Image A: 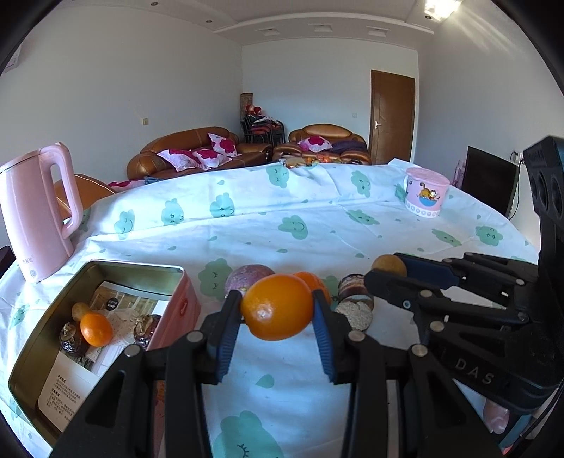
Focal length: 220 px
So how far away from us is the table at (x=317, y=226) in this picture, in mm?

337

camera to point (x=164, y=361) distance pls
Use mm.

65

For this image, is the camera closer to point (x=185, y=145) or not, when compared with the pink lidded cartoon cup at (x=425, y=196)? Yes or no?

no

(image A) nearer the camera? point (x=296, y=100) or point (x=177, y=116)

point (x=177, y=116)

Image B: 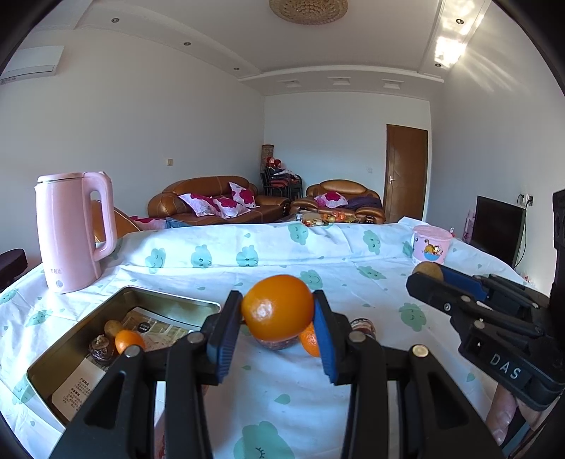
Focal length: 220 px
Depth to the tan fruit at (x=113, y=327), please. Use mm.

184

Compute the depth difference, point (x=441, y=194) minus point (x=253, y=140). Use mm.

-1199

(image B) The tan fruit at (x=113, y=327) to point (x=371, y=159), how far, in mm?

4483

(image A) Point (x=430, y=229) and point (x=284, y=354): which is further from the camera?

point (x=430, y=229)

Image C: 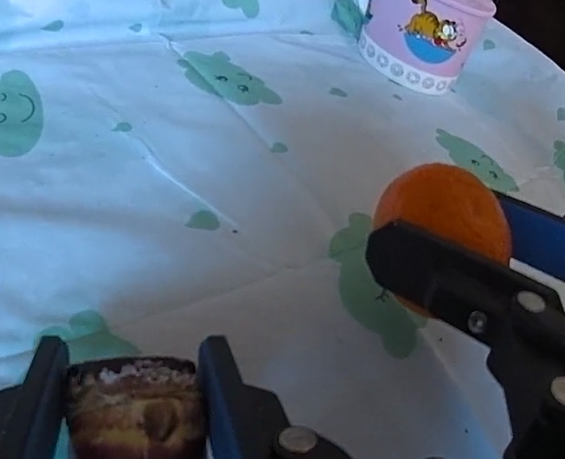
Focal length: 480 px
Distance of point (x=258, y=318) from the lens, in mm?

161

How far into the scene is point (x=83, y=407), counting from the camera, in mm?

97

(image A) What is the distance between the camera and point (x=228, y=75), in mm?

3185

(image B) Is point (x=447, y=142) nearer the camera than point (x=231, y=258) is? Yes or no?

no

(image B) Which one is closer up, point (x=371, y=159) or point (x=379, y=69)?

point (x=379, y=69)

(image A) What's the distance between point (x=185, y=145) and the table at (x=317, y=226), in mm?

2682

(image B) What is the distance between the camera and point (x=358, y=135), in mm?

3724

